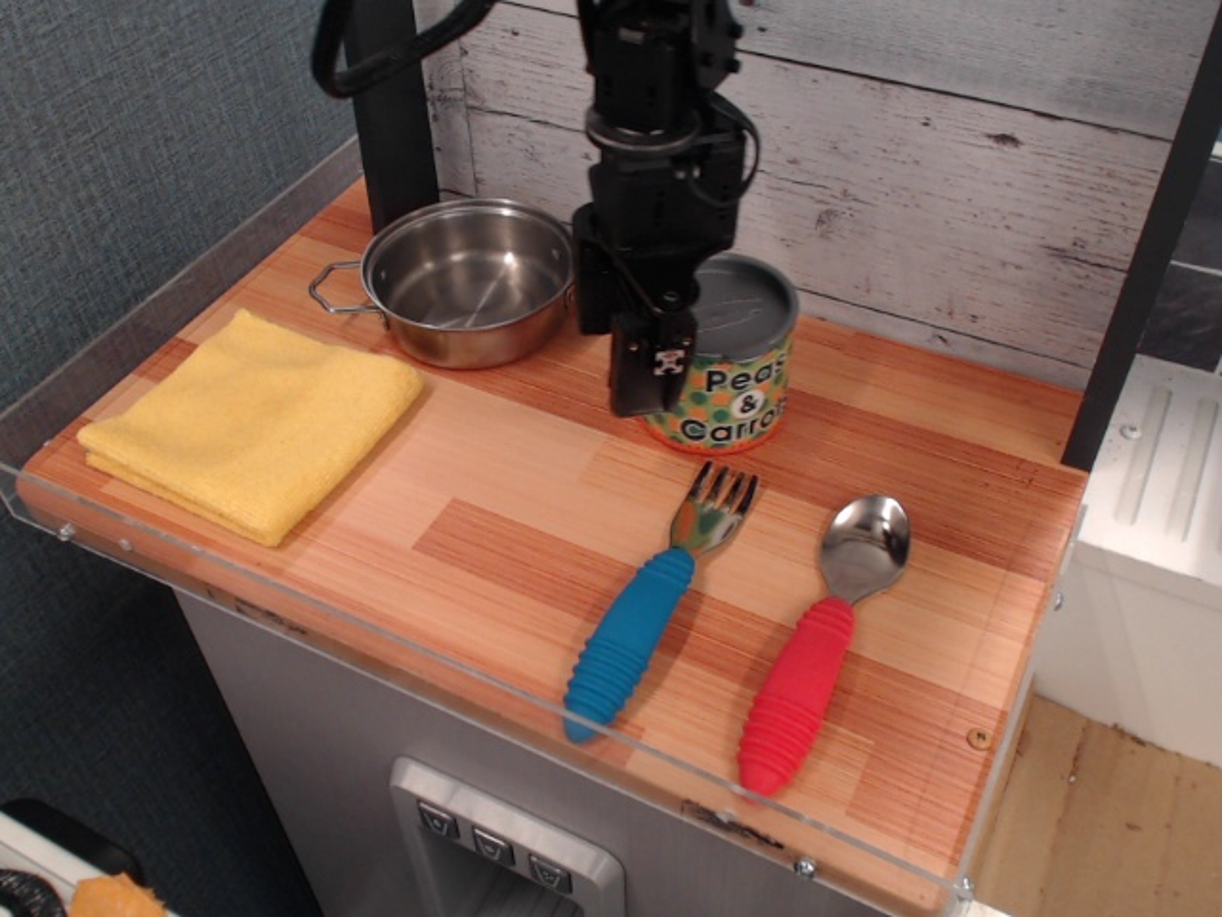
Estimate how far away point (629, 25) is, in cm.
37.0
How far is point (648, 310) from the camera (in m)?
0.409
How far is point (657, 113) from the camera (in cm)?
38.3
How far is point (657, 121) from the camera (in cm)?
38.5
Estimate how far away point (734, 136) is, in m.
0.397
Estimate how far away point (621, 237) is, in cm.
41.3
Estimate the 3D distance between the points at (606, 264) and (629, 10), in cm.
11.4
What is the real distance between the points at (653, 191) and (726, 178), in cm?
2.6
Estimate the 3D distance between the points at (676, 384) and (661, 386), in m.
0.006
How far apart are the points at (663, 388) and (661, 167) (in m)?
0.085
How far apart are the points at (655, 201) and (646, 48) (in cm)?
5.5
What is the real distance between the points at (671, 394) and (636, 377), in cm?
1.8
